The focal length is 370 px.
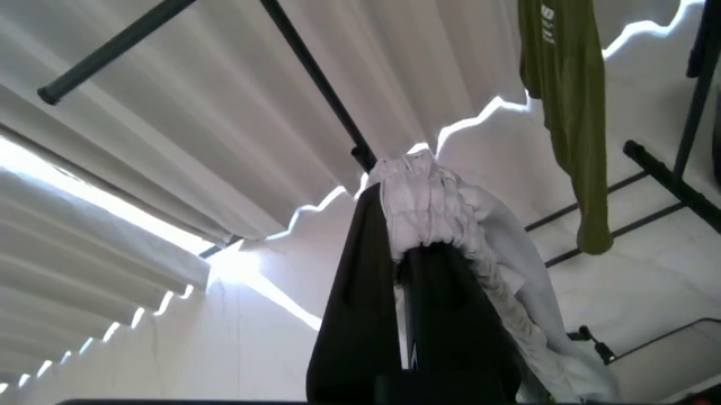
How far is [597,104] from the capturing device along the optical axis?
686 millimetres

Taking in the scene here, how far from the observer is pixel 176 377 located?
1620 mm

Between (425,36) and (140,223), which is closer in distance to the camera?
(425,36)

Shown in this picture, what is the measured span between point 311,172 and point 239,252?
0.61 m

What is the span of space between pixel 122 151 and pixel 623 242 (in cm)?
170.2

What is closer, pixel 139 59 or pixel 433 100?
pixel 139 59

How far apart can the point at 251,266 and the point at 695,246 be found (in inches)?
65.33

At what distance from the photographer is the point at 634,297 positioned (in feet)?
3.29

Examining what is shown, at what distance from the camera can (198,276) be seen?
1.84m

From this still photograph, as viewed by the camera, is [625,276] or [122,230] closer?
[625,276]

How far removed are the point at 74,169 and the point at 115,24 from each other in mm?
589

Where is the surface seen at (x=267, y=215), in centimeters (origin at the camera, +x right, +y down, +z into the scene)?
(-41.9, 5.1, 170.1)

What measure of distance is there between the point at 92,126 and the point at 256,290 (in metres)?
0.92

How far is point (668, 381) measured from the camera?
2.272ft

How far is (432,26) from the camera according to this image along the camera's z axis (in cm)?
127.5

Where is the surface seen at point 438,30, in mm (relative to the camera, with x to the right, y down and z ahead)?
(290, -622, 1291)

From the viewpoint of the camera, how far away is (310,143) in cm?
149.3

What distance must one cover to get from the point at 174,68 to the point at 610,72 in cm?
161.8

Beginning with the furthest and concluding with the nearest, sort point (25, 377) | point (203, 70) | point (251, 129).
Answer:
1. point (25, 377)
2. point (251, 129)
3. point (203, 70)

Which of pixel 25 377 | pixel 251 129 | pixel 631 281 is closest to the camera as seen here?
pixel 631 281

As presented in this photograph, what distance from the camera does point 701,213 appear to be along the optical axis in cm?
101.9

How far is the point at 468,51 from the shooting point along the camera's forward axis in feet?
4.57

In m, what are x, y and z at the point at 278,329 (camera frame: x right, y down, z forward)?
(-0.325, 0.515, 1.501)
